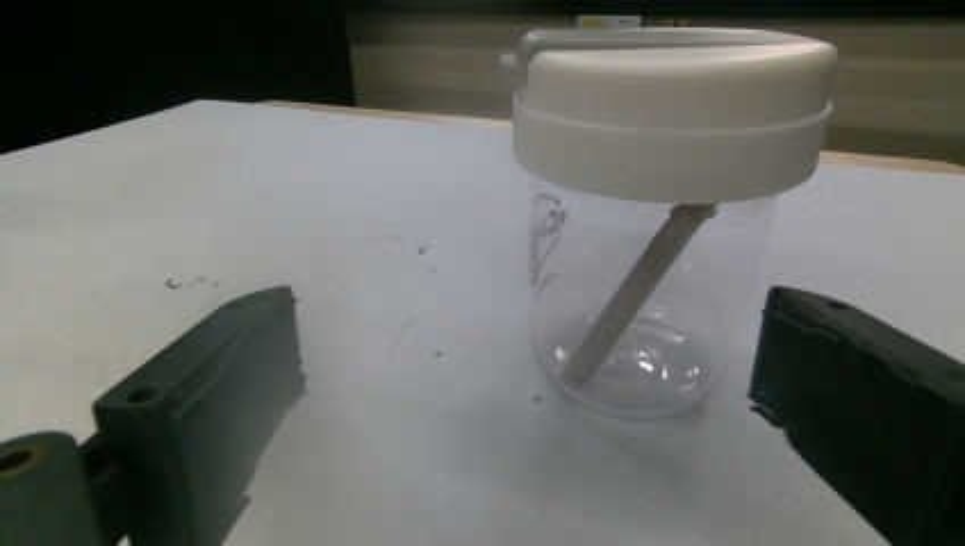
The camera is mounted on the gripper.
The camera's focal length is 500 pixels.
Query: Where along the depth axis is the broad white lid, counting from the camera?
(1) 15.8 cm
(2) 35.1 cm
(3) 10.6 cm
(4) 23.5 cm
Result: 3
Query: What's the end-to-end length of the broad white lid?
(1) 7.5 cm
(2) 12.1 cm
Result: 1
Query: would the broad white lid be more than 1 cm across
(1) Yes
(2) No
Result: 1
